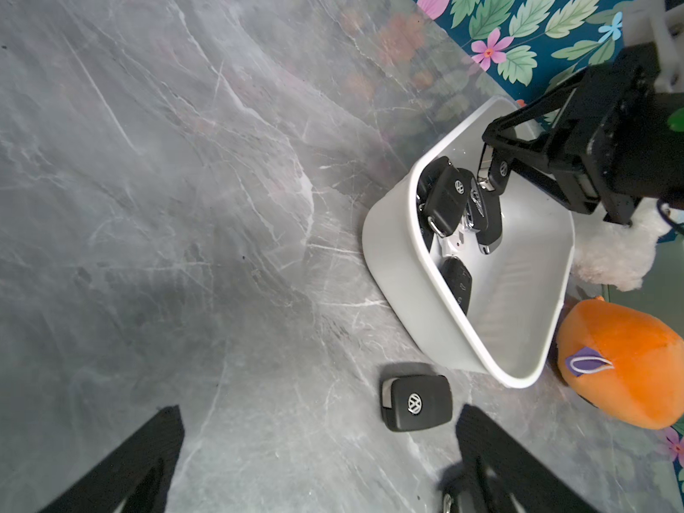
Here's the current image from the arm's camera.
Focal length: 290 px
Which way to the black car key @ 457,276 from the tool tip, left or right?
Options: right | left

right

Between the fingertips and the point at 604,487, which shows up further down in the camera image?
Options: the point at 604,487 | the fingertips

the point at 604,487

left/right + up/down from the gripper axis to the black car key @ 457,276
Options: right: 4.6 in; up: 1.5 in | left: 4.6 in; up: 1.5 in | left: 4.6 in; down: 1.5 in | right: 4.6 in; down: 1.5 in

right: 4.6 in; down: 1.5 in

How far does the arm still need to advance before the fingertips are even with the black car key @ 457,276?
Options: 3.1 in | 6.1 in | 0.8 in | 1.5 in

6.1 in

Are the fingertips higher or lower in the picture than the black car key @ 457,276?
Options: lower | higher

lower

